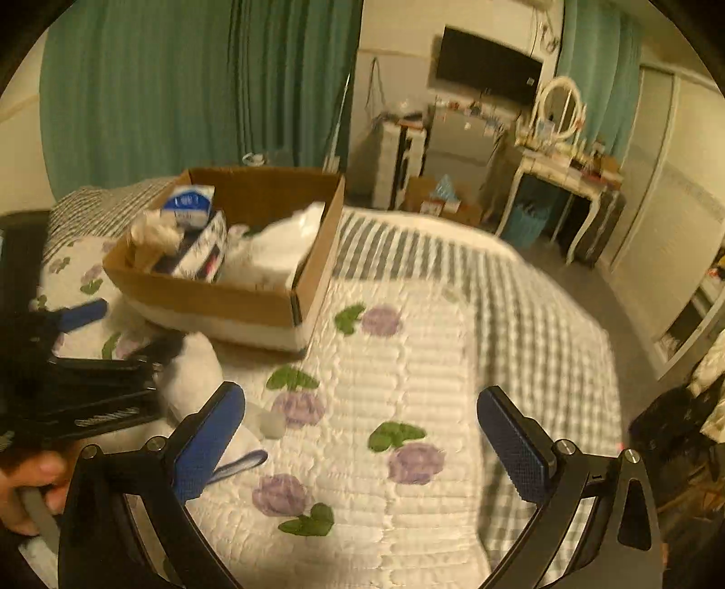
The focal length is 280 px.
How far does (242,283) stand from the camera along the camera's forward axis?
0.640 feet

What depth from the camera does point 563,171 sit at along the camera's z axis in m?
1.274

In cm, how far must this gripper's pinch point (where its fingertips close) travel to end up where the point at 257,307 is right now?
11.2

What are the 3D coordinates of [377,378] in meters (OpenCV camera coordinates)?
(0.014, 0.071, 0.257)

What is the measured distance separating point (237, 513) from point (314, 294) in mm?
204

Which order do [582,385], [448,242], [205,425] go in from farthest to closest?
[448,242] > [582,385] > [205,425]

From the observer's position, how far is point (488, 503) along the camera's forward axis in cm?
17.1

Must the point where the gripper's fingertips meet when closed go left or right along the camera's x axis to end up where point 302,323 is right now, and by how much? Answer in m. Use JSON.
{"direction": "left", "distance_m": 0.050}

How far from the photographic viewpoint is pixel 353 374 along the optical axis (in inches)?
10.25

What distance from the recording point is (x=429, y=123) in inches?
53.09

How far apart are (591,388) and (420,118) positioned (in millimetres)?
1632

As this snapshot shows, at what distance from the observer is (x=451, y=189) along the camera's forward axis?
1393mm

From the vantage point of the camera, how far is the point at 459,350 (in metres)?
0.271

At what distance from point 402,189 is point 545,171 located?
3.098 feet

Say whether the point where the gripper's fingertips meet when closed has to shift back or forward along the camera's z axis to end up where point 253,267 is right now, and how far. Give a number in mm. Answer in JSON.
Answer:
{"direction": "forward", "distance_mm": 57}

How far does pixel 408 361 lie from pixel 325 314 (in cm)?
10.4

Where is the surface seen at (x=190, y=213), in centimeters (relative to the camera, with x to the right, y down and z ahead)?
(-16.9, -8.9, 22.5)

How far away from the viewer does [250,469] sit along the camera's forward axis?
0.628ft

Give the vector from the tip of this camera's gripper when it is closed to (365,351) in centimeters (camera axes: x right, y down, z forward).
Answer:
(0.2, 1.1, 14.6)

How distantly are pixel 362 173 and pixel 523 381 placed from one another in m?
2.009

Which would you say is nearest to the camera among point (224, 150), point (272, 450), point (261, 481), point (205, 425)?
point (205, 425)

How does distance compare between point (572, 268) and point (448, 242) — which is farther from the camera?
point (572, 268)

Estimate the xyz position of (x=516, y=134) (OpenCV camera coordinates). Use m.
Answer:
(1.016, -1.120, 1.387)

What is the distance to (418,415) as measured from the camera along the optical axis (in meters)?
0.234

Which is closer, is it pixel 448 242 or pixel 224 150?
pixel 448 242

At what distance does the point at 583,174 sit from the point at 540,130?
431mm

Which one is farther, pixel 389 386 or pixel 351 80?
pixel 351 80
